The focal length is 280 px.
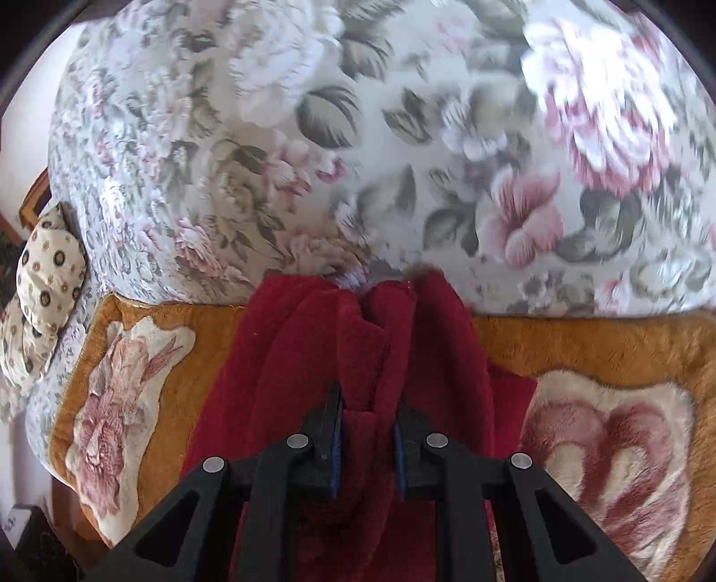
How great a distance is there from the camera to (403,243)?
0.601 feet

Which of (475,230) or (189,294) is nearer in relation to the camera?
(475,230)

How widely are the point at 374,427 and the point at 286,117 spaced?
0.647ft

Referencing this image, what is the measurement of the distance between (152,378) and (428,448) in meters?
0.385

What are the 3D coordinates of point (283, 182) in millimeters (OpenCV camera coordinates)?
(-57, -99, 180)

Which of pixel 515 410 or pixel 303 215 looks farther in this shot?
pixel 303 215

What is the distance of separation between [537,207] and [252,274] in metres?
0.248

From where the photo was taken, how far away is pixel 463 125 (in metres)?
0.122

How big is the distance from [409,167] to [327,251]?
0.091 m

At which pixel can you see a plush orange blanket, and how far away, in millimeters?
(582, 344), 158 millimeters

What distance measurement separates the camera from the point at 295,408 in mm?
112

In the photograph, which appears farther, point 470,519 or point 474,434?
point 474,434

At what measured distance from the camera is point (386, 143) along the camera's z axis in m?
0.144

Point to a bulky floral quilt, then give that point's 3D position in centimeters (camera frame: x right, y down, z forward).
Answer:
(358, 134), at (-0.1, -11.5, 14.6)

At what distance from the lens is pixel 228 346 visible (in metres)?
0.281

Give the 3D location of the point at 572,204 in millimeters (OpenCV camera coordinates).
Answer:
(127, -68, 119)

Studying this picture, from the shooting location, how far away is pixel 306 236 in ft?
0.671

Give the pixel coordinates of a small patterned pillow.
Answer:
(45, 277)

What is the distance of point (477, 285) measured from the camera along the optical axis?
188mm

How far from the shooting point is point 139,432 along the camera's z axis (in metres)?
0.253
